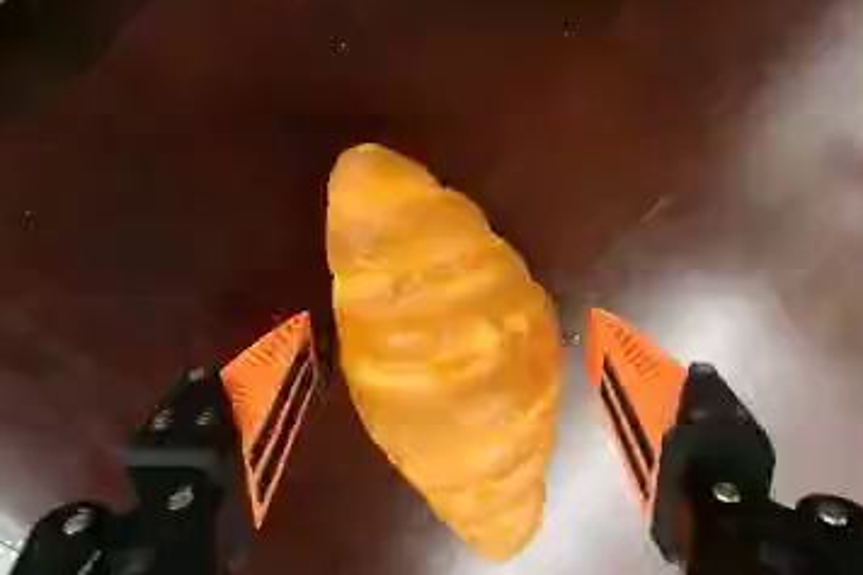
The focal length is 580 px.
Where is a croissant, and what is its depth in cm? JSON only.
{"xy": [452, 343], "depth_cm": 16.0}
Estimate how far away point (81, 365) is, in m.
0.185
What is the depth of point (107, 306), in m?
0.184
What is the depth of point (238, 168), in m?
0.184
